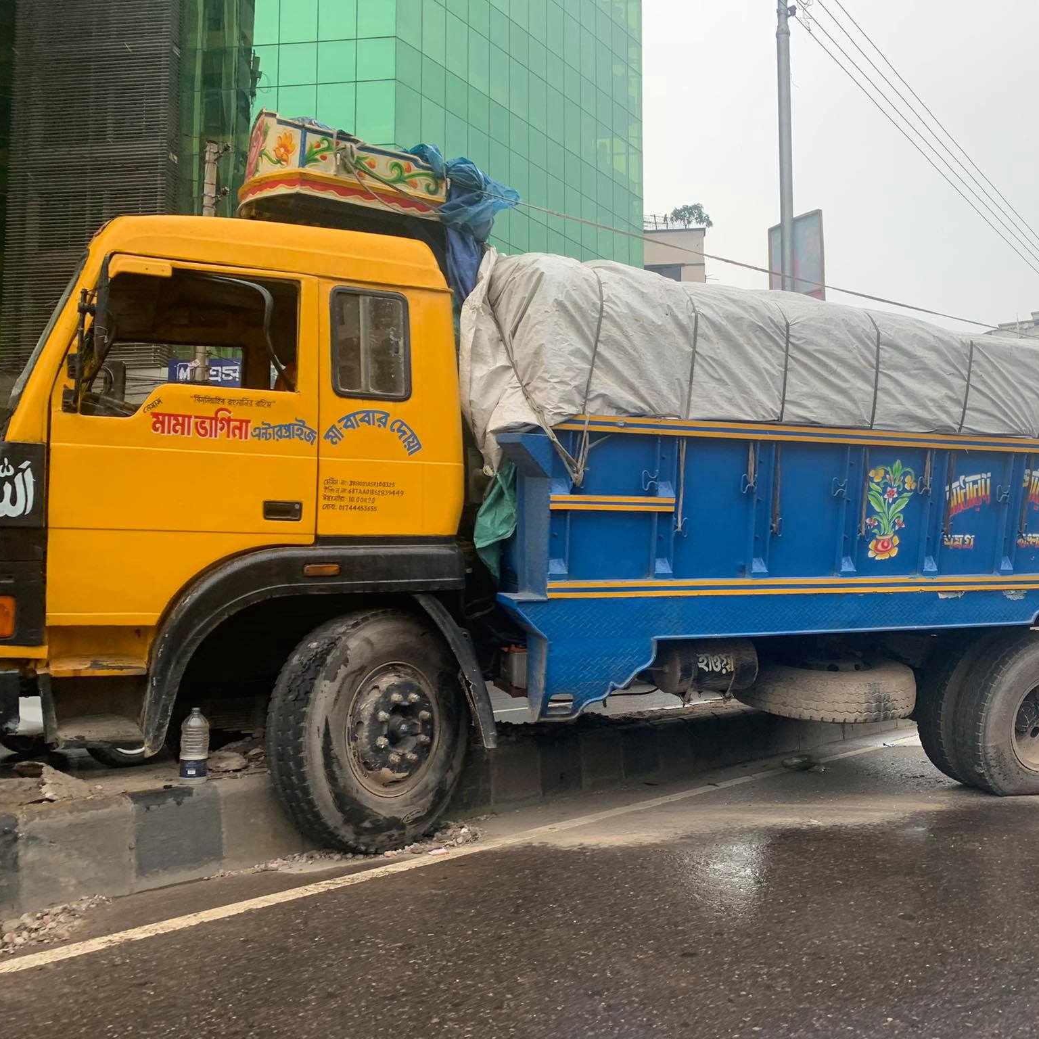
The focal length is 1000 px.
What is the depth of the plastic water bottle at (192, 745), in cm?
474.2
